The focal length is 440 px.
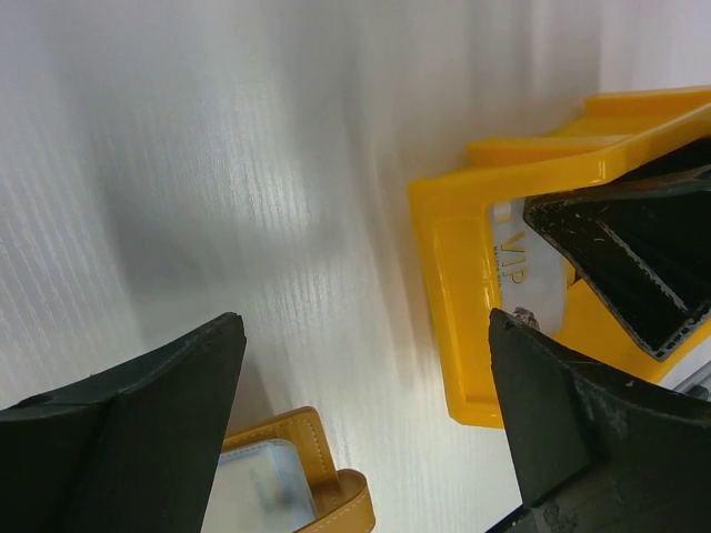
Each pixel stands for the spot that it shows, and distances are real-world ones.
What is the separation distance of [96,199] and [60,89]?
0.032 metres

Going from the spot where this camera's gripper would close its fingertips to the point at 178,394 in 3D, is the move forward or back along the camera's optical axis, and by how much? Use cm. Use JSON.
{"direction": "back", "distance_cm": 5.2}

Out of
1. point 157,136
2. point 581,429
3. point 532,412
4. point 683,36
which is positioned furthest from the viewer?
point 683,36

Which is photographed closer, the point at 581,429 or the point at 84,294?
the point at 581,429

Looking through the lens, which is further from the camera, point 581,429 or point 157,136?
point 157,136

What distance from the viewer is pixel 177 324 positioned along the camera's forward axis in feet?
0.513

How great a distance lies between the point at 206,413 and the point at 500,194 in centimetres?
12.4

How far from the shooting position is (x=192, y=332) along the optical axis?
0.121 m

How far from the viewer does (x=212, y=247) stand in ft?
0.512

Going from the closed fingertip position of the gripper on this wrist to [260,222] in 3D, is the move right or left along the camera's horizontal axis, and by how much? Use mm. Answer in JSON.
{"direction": "left", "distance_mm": 39}

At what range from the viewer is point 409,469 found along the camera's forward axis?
0.801 feet

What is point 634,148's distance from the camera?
148 millimetres

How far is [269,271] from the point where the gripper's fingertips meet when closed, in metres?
0.046

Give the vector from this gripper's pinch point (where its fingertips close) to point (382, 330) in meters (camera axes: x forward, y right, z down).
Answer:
(0.059, 0.009, 0.011)

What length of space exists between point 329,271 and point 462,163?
0.276 feet

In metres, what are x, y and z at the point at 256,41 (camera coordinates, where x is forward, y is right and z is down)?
(0.146, -0.036, -0.077)

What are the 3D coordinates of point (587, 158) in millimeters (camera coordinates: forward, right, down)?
(143, 75, -36)

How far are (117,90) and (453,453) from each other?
0.250m

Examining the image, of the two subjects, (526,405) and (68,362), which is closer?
(526,405)

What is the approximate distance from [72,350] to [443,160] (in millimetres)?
165

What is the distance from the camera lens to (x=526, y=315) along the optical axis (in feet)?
0.729

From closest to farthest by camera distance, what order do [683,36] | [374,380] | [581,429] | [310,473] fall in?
1. [581,429]
2. [310,473]
3. [374,380]
4. [683,36]

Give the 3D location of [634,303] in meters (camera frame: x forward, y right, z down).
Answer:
(0.161, 0.103, 0.014)

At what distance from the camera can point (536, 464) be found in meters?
0.105

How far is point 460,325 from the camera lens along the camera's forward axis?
0.634 feet

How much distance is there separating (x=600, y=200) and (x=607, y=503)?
0.119 m

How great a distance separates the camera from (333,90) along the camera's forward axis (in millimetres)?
165
